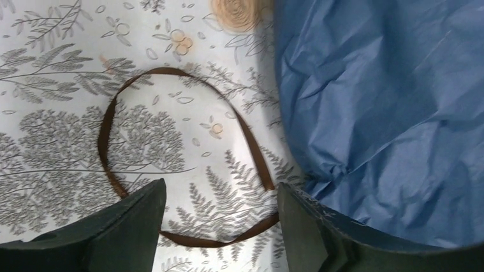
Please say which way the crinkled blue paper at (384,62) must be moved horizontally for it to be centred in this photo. Left.
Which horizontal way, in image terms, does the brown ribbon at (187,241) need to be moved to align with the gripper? Right.
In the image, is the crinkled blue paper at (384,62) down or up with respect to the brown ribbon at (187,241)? Up.
